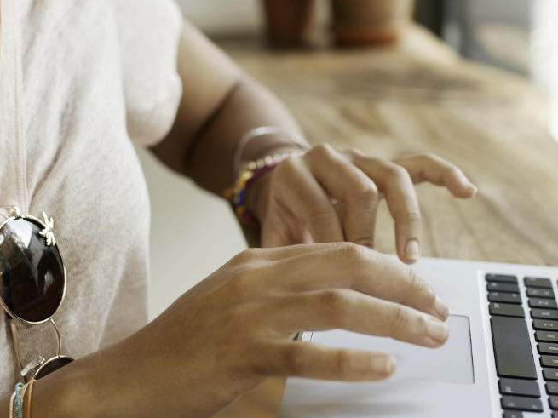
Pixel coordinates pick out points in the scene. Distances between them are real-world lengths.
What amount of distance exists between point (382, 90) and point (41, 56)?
91cm

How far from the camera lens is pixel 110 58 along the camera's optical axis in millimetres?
885

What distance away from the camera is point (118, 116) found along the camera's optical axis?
0.88 metres

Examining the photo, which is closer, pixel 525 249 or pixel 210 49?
pixel 525 249

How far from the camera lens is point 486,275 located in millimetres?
776

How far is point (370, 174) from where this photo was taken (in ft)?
2.63

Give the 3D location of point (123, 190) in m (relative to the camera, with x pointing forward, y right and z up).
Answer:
(0.83, -0.12, 0.01)

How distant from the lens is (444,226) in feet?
3.25

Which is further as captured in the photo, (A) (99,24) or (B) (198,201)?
(B) (198,201)

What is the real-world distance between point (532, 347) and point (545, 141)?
71 centimetres

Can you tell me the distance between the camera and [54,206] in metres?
0.77

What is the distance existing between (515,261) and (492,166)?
0.33 m

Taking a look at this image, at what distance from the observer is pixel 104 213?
0.80m

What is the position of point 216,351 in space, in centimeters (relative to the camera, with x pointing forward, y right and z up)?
(55, -3, -8)

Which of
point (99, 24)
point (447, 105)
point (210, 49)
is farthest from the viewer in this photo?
point (447, 105)

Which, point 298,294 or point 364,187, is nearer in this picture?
point 298,294

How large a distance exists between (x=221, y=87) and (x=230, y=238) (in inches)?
24.3

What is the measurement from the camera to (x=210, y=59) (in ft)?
3.64

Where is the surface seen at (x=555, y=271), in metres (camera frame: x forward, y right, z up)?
(0.79, 0.21, -0.05)

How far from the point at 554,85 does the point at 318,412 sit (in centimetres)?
185

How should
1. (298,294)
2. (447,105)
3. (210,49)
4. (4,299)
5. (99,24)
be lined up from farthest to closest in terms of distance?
1. (447,105)
2. (210,49)
3. (99,24)
4. (4,299)
5. (298,294)

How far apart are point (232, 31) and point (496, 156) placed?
1064 millimetres

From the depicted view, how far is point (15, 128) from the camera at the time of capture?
2.46 feet
